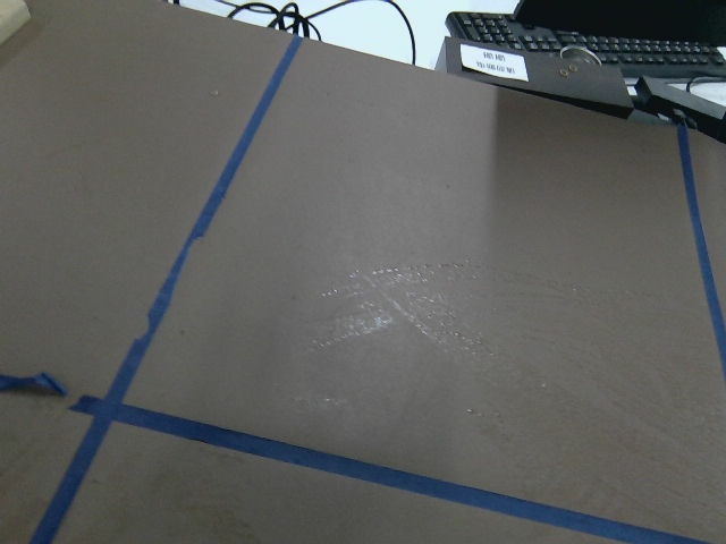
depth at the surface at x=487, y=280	395 mm
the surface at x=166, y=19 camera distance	508 mm
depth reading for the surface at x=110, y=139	413 mm
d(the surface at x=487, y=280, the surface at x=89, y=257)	281 mm
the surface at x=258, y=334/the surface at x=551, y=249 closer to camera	the surface at x=258, y=334
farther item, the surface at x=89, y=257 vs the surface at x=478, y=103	the surface at x=478, y=103
